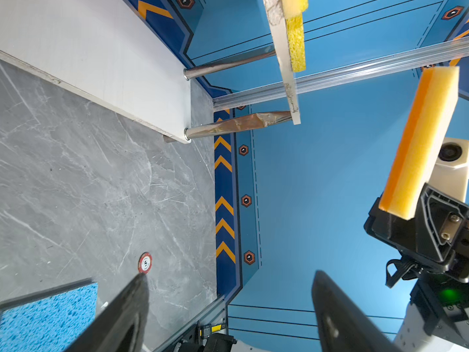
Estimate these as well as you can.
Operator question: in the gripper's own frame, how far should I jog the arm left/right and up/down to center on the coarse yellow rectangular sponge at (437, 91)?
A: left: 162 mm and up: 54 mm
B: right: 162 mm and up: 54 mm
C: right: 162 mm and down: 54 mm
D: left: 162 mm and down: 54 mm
B
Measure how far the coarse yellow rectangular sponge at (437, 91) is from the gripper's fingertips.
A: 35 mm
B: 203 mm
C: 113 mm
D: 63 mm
B
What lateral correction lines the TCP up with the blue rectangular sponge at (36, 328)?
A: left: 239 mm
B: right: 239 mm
A
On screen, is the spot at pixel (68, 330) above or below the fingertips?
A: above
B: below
B
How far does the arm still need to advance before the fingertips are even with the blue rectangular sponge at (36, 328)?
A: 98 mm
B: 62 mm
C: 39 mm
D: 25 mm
A
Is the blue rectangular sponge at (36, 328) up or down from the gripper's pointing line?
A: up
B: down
B
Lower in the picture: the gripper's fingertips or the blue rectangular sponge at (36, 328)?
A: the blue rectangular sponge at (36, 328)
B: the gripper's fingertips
A
